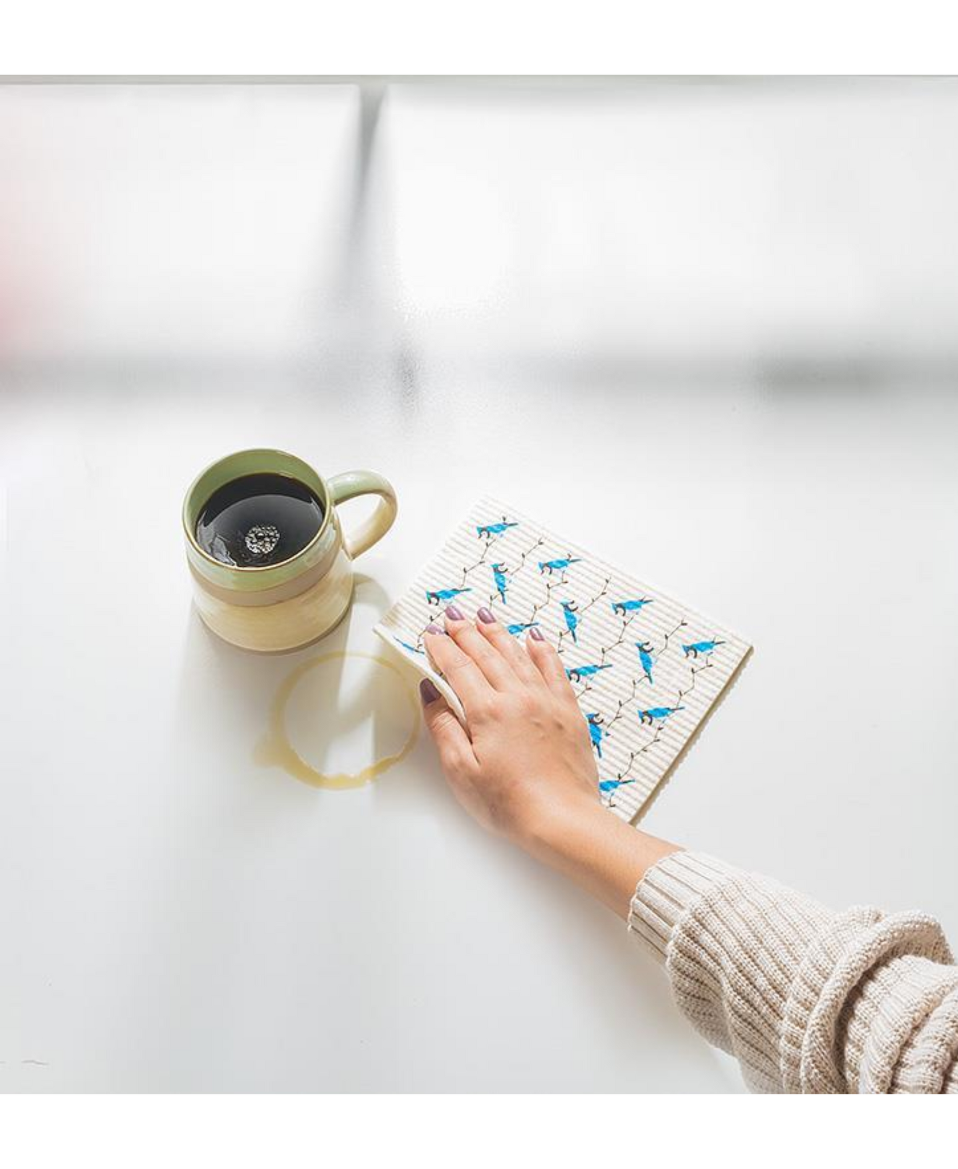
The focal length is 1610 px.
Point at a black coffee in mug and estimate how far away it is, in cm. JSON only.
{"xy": [258, 520], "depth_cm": 94.1}
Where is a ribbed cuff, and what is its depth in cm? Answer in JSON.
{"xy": [672, 895], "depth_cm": 85.8}
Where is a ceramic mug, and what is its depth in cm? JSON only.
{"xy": [295, 579], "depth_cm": 91.5}
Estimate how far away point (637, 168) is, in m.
1.16
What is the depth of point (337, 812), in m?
0.95
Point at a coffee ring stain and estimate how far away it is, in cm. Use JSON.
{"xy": [296, 762], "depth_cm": 96.3}
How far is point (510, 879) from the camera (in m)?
0.94
